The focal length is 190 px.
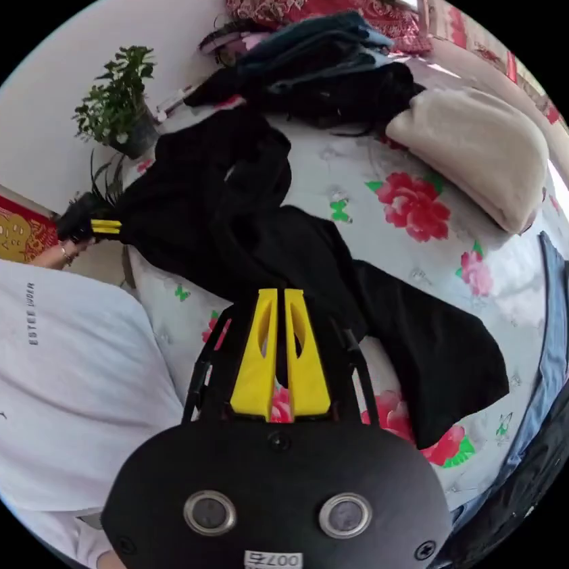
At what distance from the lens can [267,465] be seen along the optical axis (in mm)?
35

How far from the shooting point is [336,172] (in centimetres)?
31.0

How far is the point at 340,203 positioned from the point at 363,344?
0.22 m

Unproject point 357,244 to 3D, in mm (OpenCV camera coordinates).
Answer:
(110, -61, 273)

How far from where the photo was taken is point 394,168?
287 millimetres

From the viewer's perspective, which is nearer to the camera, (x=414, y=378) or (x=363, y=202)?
(x=414, y=378)

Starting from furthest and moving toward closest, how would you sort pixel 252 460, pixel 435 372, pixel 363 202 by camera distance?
pixel 363 202, pixel 435 372, pixel 252 460

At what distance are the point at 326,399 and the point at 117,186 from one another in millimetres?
1066

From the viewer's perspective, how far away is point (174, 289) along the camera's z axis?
13.34 inches

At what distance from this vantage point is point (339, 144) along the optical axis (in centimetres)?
32.3

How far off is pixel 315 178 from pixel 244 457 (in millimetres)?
374

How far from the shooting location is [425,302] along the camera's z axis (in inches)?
8.77

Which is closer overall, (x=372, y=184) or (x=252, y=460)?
(x=252, y=460)

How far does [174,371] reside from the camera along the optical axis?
0.30 metres

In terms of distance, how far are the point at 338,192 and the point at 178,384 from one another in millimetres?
446

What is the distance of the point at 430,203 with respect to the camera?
0.26 metres

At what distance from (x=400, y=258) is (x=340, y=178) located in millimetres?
173

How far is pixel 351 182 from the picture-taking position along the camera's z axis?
11.80 inches

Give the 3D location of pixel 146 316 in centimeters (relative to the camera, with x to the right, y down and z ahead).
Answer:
(-28.2, 6.2, 32.2)

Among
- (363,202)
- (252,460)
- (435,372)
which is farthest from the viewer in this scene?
(363,202)

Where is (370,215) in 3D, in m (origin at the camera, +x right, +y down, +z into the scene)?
(0.138, -0.110, 0.279)

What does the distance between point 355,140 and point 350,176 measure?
0.11 meters
